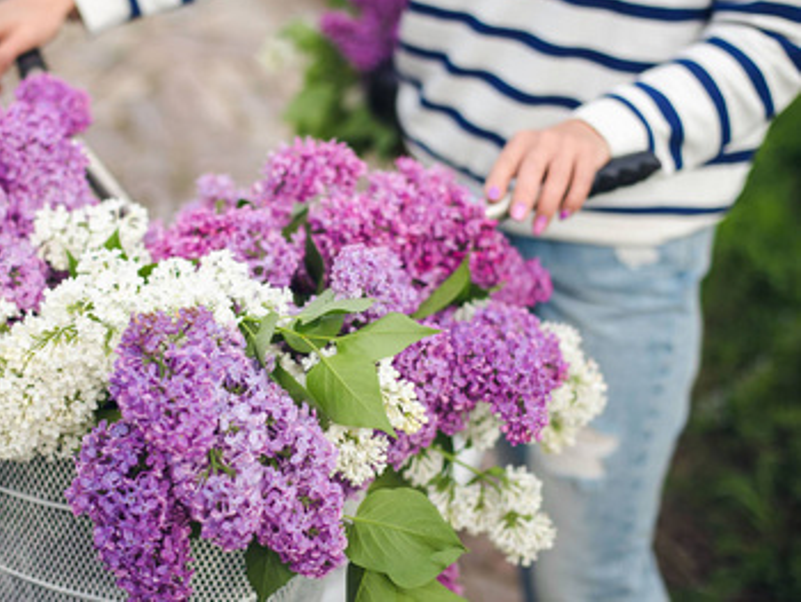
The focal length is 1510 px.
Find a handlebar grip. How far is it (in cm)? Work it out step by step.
Pixel: (625, 172)
Opposite edges: (591, 188), (660, 161)
Size in the image = √((660 − 591)² + (188 − 161)²) = 74 px
Actual size ≈ 6.2 cm
Depth = focal length × actual size / size in the image = 1510 × 6.2 / 74 = 126.5 cm
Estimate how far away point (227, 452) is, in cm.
103.5
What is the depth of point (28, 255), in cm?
117.2
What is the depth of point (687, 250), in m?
1.552
